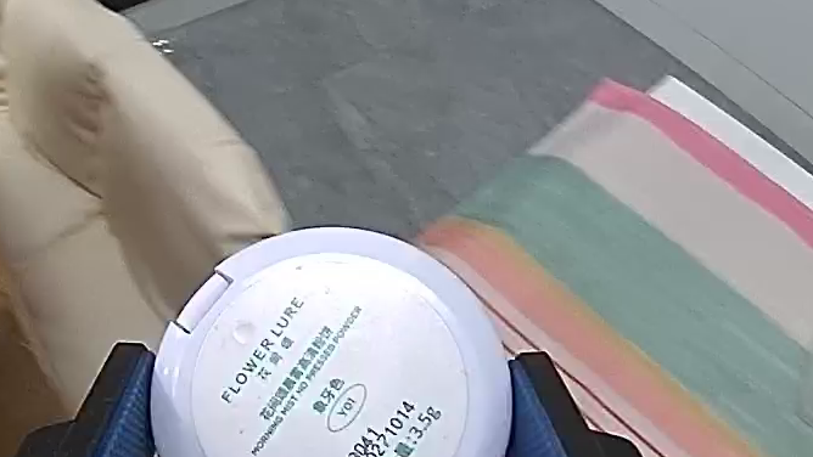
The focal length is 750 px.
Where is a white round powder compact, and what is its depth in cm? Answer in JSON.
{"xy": [330, 389], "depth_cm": 10.7}
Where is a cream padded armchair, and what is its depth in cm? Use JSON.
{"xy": [113, 175], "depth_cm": 44.9}
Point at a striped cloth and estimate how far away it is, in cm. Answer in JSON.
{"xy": [655, 246], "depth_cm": 44.0}
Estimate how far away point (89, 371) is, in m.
0.425
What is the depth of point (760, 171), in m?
0.487
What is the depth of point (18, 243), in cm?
48.7
